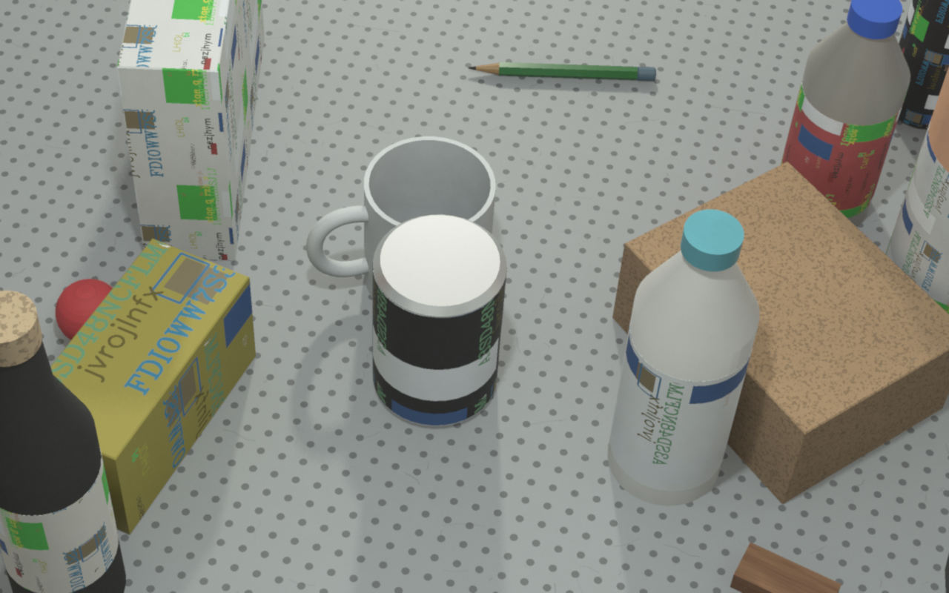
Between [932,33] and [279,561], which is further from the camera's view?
[932,33]

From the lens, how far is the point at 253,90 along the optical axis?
1.188 meters

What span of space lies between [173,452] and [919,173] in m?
0.450

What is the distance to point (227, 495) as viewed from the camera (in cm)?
101.1

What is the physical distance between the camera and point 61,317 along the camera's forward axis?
1050mm

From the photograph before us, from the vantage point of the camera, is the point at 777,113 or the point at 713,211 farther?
the point at 777,113

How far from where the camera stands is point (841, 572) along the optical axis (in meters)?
0.997

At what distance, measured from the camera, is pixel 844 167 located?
1.109 m

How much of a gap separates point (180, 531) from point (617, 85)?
17.78 inches

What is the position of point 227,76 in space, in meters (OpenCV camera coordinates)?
(-0.144, -0.128, 1.043)

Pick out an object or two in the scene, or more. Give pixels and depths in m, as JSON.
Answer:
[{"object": "bottle", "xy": [850, 107], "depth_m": 1.070}, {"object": "box", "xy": [158, 367], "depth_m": 0.973}]

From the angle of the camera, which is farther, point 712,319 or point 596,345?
point 596,345

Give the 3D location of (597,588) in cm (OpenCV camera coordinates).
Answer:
(6.7, 16.0, 98.4)

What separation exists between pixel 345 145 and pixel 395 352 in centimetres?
23.3

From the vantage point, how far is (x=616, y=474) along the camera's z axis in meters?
1.026

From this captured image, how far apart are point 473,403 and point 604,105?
28.3cm

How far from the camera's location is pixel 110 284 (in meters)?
1.105

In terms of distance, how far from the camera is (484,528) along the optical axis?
1005mm
